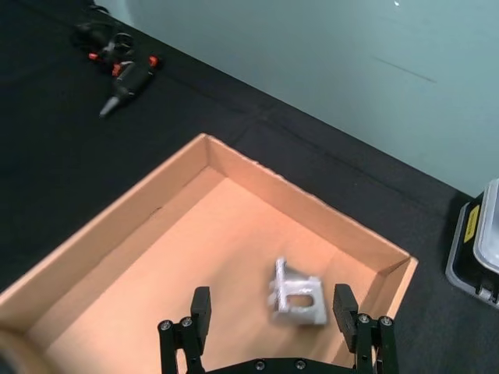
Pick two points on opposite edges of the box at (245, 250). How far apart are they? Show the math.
Real size ~ 24.1 cm
Opposite edges: (44, 259), (394, 245)
Size in the image = sqrt((394 - 44)**2 + (259 - 245)**2) = 350 px
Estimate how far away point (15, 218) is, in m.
0.260
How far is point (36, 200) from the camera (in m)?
0.272
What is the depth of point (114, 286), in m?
0.229
